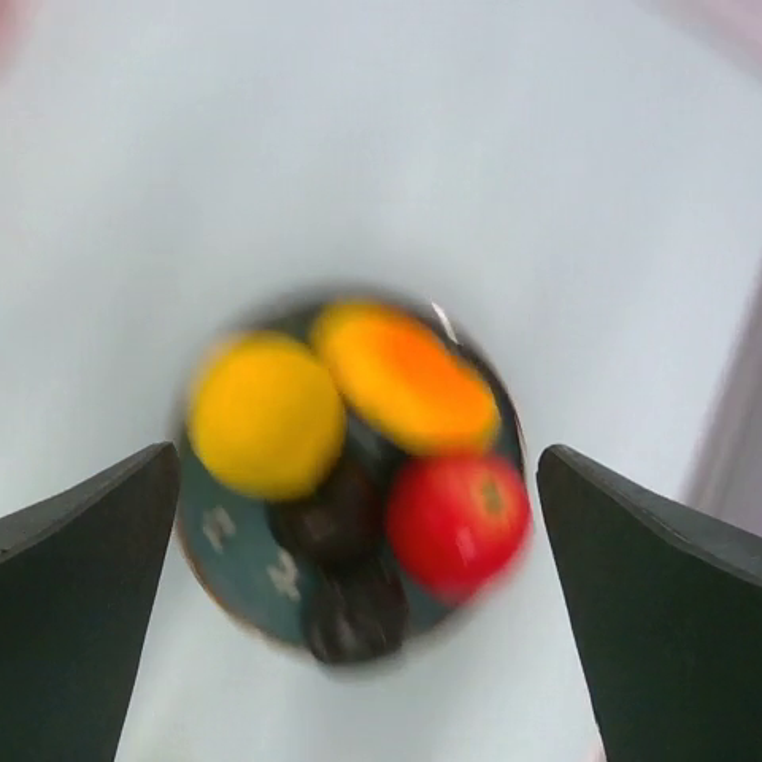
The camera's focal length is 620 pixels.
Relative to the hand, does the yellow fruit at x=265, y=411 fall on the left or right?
Left
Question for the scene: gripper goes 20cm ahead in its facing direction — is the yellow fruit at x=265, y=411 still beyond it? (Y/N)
N
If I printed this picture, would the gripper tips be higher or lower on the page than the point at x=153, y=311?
Lower
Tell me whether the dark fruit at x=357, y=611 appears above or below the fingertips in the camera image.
Below
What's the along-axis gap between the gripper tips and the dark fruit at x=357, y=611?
About 0.03m
